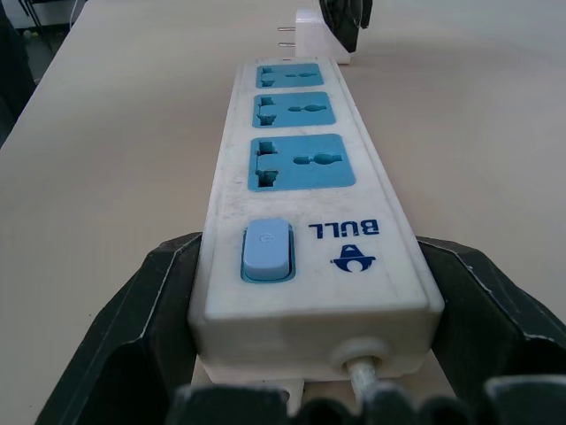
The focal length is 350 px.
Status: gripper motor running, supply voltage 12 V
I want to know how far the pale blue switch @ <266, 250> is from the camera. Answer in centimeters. 7.9 cm.
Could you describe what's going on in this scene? A pair of black gripper fingers is on either side of a long white block with blue fittings, above a plain pale surface. Another small white item and something black can be seen toward the top.
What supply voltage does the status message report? The status message reports a supply voltage of 12 V.
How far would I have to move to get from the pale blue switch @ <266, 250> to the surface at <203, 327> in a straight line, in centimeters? 2.1 cm.
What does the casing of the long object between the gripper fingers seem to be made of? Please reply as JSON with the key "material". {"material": "plastic"}
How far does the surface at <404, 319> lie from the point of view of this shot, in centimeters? 7.1 cm.
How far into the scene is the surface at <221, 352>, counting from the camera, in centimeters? 7.5 cm.
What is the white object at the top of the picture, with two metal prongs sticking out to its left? It looks like a white plug or charger with two metal prongs.
